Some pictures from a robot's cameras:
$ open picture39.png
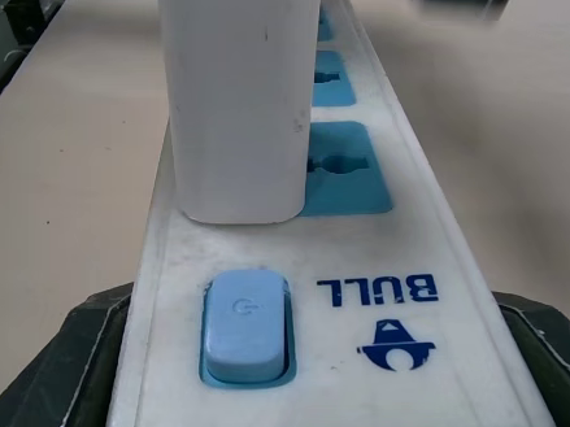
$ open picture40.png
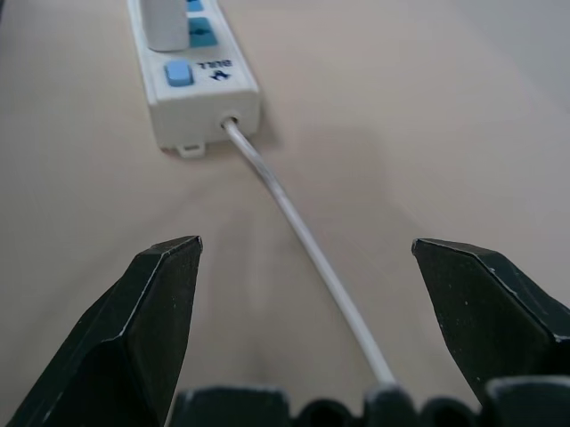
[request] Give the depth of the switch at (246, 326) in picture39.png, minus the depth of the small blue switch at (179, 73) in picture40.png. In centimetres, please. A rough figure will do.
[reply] -11 centimetres
